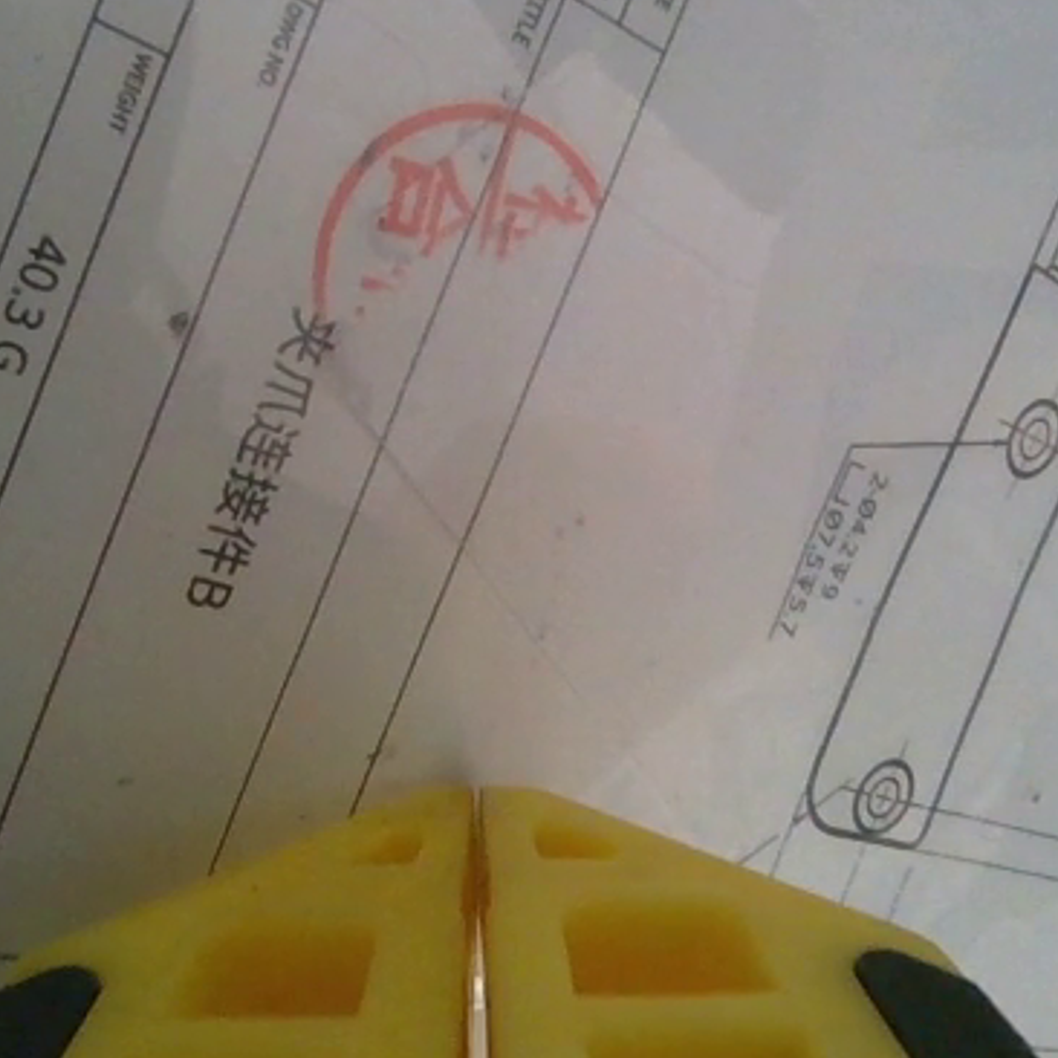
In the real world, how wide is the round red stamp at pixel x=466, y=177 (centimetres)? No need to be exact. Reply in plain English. The physical width of the round red stamp at pixel x=466, y=177 comes out to 1 cm.
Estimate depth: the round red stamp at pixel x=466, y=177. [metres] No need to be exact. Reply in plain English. Relative to the camera, the round red stamp at pixel x=466, y=177 sits at a depth of 0.08 m.
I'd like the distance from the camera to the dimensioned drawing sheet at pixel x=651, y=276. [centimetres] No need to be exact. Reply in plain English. The depth of the dimensioned drawing sheet at pixel x=651, y=276 is 9 cm.
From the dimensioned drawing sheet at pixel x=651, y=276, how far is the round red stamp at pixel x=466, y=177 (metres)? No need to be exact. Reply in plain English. Taking depth into account, the dimensioned drawing sheet at pixel x=651, y=276 and the round red stamp at pixel x=466, y=177 are 0.02 m apart.
